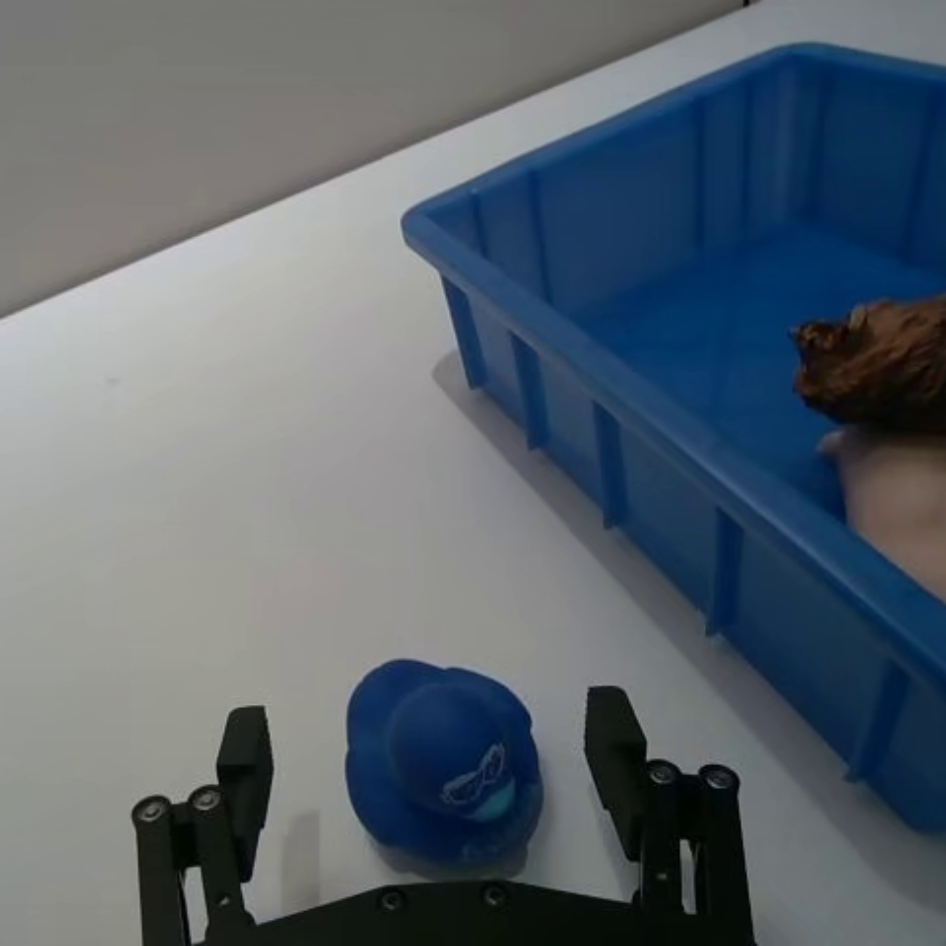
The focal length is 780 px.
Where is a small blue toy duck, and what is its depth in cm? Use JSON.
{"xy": [446, 765], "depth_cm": 15.0}
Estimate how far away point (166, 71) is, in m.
0.427
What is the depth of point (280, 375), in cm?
32.7
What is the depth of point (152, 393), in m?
0.337
